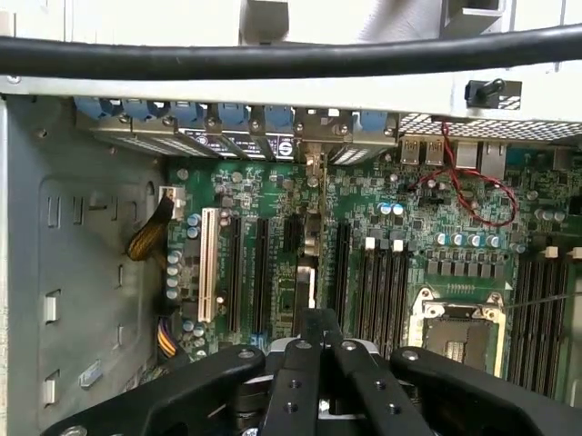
the depth at point (441, 222)? Tell me briefly.
Point (441, 222) lies at roughly 10.8 in from the camera.
Would point (354, 133) be more than 3 in from the camera in this shot?
Yes.
Is it the case that point (482, 390) is closer to the camera than point (437, 174)?
Yes.
Ranking point (298, 354) and point (525, 410) by distance from the camera, which comes out farther? Tell me briefly.
Comparing point (525, 410) and point (298, 354), the more distant object is point (298, 354).
Taking depth into account, what's the distance between point (441, 222) and point (525, 410)? Tell me briefly.
Straight-line distance, point (441, 222) to point (525, 410): 8.4 in.
Depth estimate for point (361, 163), please. Tell me briefly.
The range from the camera to point (361, 163) is 10.8 in.
Point (482, 390) to point (298, 354), how far? Tell me briefly.
Between point (482, 390) and point (298, 354), the distance is 1.9 in.
